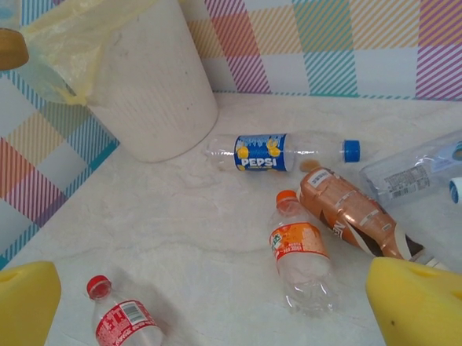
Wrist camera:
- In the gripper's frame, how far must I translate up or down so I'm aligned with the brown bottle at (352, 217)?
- 127 millimeters down
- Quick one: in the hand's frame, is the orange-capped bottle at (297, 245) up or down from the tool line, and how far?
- 153 millimeters down
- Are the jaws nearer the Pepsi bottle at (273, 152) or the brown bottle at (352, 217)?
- the brown bottle
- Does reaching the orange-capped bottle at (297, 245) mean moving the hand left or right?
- right
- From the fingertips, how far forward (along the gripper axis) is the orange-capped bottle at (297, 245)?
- 185 millimeters
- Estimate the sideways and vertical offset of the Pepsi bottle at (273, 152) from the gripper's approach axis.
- 92 millimeters right, then 113 millimeters down
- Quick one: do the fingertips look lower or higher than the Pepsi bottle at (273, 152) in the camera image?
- lower
